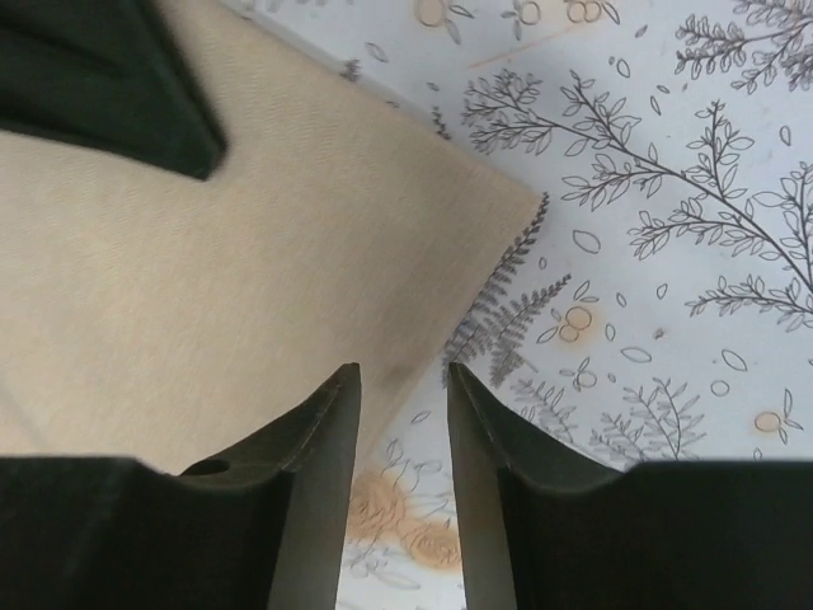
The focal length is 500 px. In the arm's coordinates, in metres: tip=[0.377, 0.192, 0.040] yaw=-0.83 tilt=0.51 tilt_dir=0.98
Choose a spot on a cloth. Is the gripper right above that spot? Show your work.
Cloth: pixel (175, 308)
Where the gripper would land: (415, 330)
Error right in the picture: about -0.092 m
Error up in the picture: about 0.004 m
Picture right, in the arm's axes = (cos(yaw), sin(yaw)) = (cos(-0.83), sin(-0.83)) = (0.675, -0.738)
Picture up, in the arm's axes = (-sin(yaw), cos(yaw)) = (0.738, 0.675)
Move = error right * picture right + error up * picture up = -0.092 * (0.675, -0.738) + 0.004 * (0.738, 0.675) = (-0.059, 0.071) m
Target = tip + move = (0.377, 0.192) + (-0.059, 0.071) = (0.318, 0.263) m
Length of the move = sqrt((-0.059)^2 + 0.071^2) = 0.092 m
Lined up (within 0.02 m)? 0.092 >= 0.02, so no
